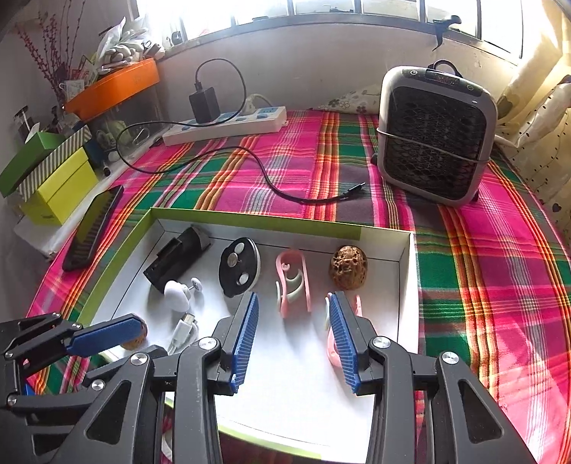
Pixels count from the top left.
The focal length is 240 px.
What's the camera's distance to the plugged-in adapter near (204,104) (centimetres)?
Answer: 37.8 centimeters
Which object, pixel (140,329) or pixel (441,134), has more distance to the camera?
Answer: Pixel (441,134)
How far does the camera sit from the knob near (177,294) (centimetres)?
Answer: 15.5 centimeters
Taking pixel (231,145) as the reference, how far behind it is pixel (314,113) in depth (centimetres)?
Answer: 6.4 centimeters
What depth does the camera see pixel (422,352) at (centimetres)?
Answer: 12.3 centimeters
